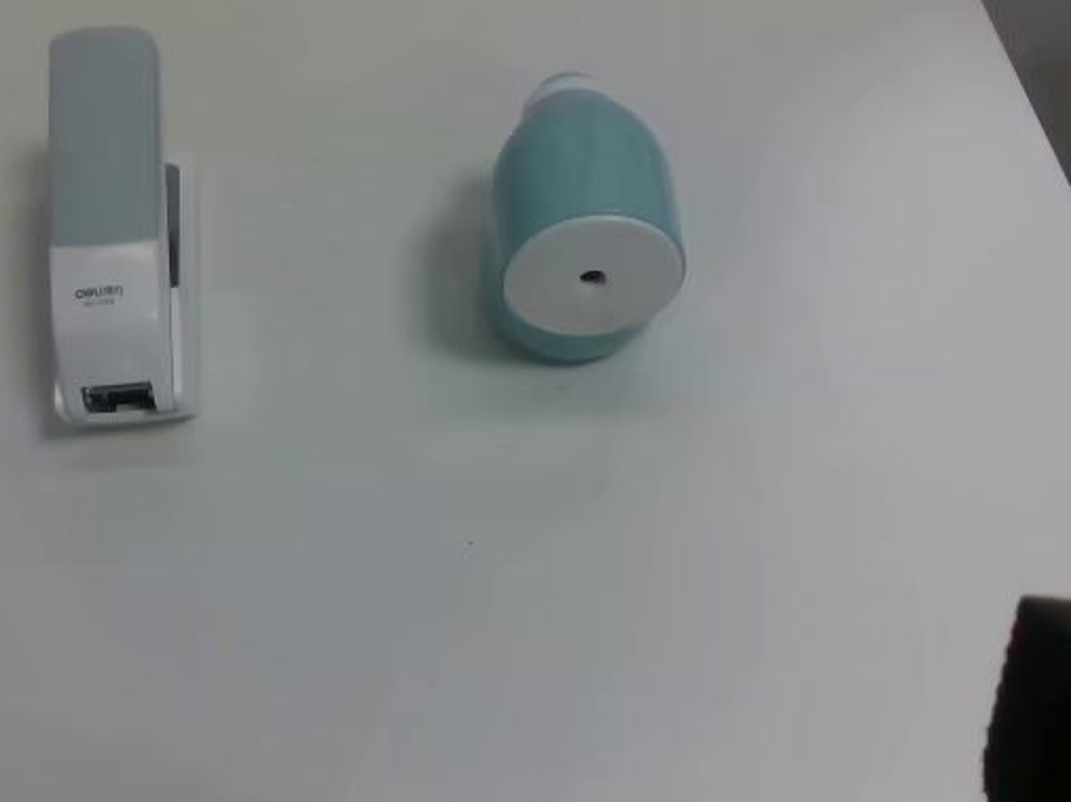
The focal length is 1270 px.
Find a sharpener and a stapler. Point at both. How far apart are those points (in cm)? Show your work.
Sharpener: pixel (583, 229), depth ≈ 39.8 cm
Stapler: pixel (119, 225), depth ≈ 42.2 cm
Gap in the image plane ≈ 15.1 cm
Depth gap = 42.2 − 39.8 = 2.4 cm
Distance = √(gap in the image plane² + depth gap²) = √(15.1² + 2.4²) = 15.3 cm
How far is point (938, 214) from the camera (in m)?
0.517
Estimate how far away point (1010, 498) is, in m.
0.436
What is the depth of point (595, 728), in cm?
38.6
